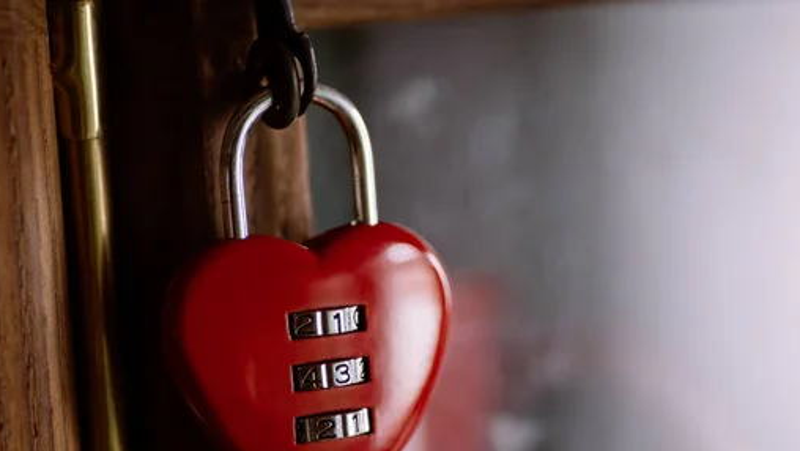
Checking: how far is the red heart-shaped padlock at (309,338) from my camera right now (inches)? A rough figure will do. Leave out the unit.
9

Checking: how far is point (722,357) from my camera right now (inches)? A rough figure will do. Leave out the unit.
11

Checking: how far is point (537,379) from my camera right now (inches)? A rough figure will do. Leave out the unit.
10

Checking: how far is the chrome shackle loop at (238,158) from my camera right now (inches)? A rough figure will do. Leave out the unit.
9

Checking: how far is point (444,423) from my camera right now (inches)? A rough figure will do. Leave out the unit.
10

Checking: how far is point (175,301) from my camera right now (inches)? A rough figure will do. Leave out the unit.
9

